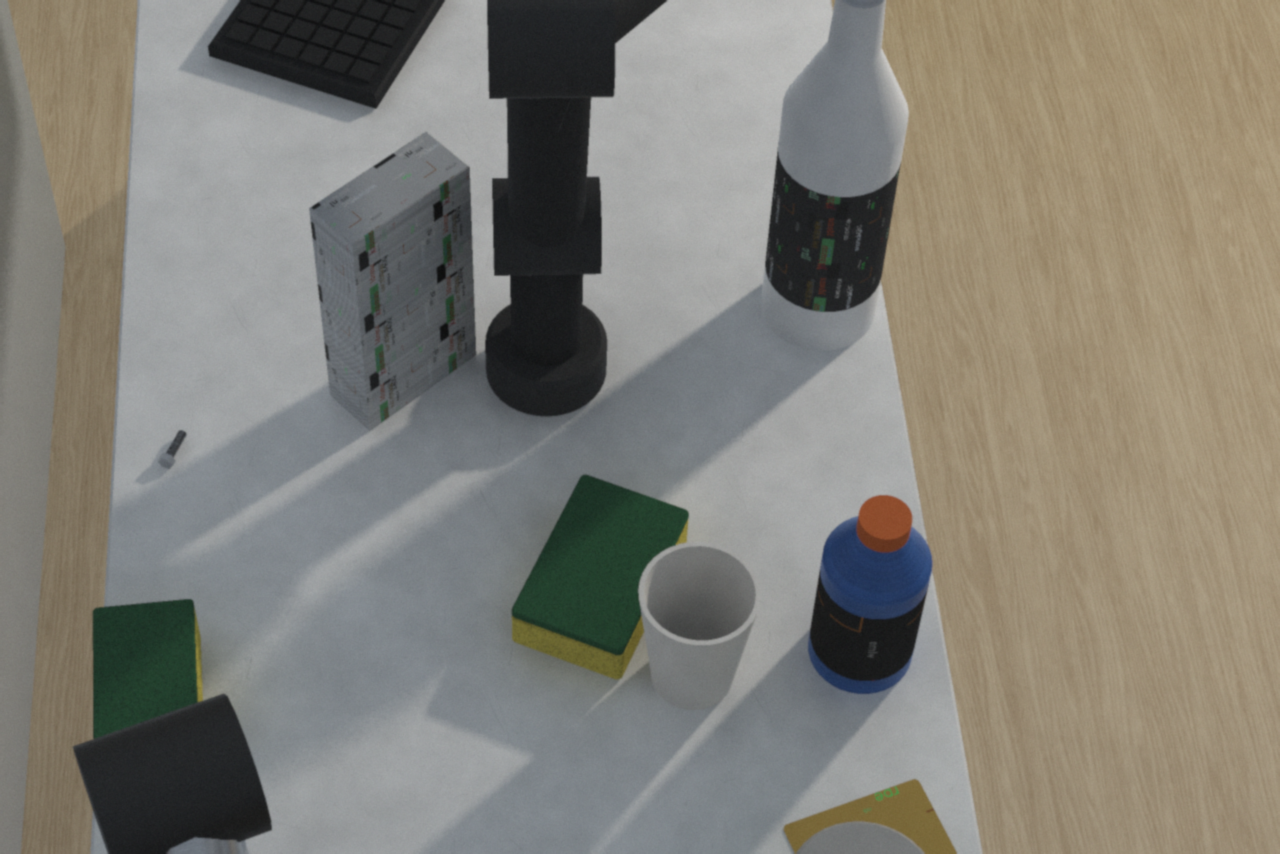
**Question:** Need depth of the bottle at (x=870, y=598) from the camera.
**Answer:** 140 centimeters

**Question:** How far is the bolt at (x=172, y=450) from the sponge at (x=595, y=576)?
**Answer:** 29 centimeters

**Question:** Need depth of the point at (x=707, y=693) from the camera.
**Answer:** 145 centimeters

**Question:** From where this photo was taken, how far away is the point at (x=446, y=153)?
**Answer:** 148 centimeters

